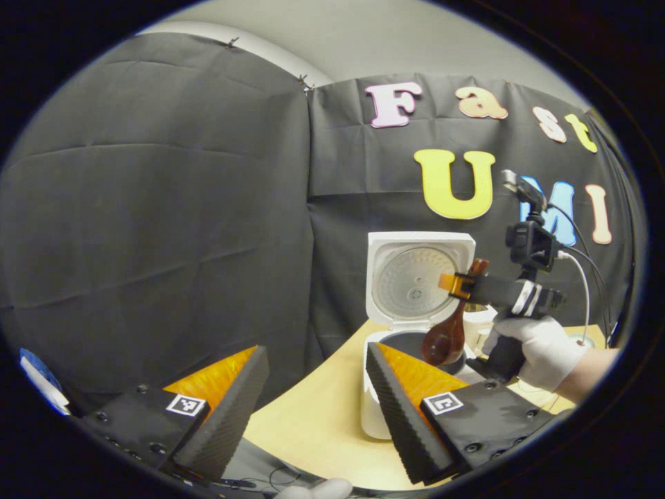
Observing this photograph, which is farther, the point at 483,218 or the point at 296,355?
the point at 296,355

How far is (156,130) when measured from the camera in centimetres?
44.7

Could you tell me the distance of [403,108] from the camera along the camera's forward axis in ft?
2.89

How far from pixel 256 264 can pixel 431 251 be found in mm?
658

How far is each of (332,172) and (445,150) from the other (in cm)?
56.9

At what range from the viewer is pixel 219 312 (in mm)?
698

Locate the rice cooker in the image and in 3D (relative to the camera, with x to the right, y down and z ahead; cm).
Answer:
[419,278], at (20.9, 7.7, 49.6)

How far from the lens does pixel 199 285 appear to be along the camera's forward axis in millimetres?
639

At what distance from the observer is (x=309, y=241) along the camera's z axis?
3.657ft

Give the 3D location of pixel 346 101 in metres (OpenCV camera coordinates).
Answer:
(0.100, -0.981, 1.020)

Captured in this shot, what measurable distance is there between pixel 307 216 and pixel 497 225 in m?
0.91

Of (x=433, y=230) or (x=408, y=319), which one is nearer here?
(x=408, y=319)

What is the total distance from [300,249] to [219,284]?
449mm

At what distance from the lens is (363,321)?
3.529 ft

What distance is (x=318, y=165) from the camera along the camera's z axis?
1.09 metres

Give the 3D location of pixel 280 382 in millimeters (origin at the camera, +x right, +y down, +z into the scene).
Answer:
(-248, 766, 911)

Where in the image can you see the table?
(315,423)

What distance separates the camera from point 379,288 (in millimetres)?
511

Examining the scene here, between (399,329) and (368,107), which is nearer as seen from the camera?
(399,329)
